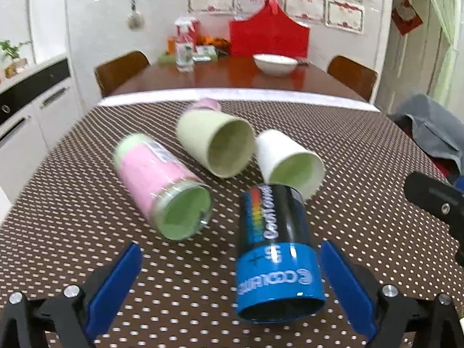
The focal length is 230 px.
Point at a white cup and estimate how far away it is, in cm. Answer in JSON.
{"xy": [288, 163], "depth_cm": 26.6}
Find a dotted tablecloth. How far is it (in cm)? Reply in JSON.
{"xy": [190, 320], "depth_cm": 16.9}
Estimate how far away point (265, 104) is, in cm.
52.9
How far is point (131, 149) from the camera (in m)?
0.251
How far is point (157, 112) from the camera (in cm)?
48.6
